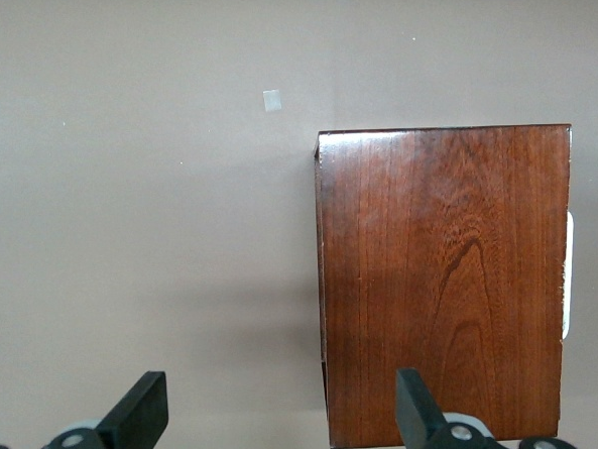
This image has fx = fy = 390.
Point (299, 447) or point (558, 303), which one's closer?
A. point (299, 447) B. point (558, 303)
B
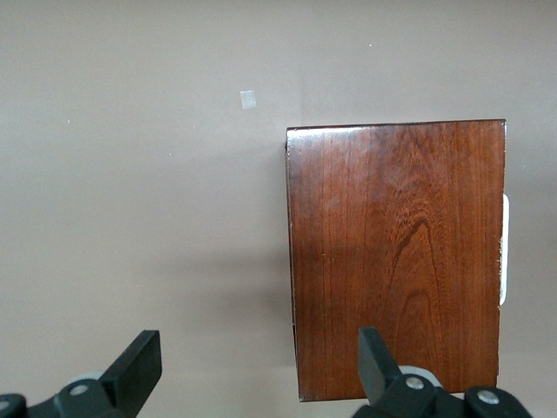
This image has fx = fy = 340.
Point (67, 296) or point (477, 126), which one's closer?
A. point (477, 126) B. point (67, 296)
A
